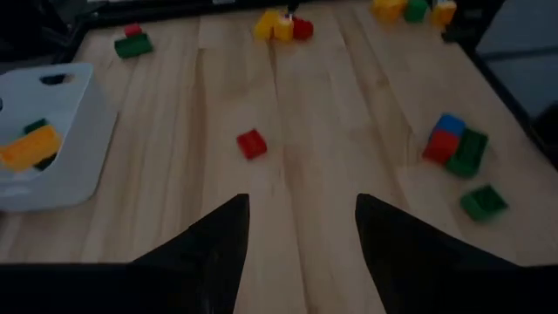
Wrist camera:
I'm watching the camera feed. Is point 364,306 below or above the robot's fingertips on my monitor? Below.
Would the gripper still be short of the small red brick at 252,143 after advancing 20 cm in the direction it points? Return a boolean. True
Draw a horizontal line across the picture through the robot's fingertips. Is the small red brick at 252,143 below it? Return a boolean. False.
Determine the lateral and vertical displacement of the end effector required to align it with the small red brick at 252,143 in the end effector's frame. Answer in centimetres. 5.0 cm left / 5.5 cm down.
